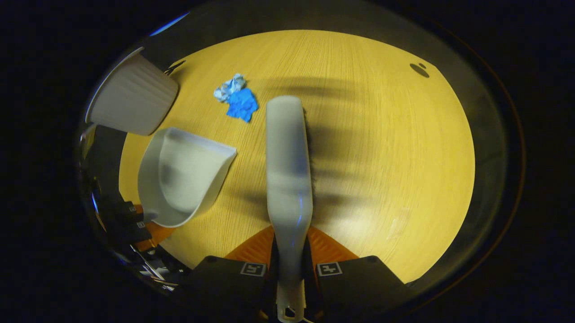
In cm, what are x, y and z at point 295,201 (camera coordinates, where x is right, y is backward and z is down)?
(0.6, -10.7, 3.1)

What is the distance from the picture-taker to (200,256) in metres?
0.168

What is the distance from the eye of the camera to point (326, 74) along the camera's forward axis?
0.563 ft

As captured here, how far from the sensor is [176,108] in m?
0.218

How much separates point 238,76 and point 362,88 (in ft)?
0.638

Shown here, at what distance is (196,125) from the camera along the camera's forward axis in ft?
0.646

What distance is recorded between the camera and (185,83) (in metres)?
0.230

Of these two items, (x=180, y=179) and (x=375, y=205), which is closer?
(x=375, y=205)

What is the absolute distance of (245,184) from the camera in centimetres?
16.9

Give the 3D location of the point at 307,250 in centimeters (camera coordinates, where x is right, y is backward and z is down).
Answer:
(1.4, -9.0, 7.4)

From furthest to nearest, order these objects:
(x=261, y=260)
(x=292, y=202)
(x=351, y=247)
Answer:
(x=351, y=247) > (x=292, y=202) > (x=261, y=260)

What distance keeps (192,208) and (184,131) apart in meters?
0.151

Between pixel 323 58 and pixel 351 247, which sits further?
pixel 323 58

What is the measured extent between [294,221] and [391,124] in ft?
0.581

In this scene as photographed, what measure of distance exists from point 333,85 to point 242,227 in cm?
25.2

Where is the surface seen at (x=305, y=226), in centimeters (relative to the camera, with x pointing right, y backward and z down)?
(1.4, -10.5, 5.6)

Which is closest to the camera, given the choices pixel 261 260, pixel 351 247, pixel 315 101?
pixel 261 260

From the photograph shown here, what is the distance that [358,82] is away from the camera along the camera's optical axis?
0.161m

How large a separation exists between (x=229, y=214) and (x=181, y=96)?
0.310 metres

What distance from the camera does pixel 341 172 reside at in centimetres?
15.1

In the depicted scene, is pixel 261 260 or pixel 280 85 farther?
pixel 280 85

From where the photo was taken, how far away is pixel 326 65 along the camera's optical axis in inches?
6.85

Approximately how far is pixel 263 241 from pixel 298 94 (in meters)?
0.199
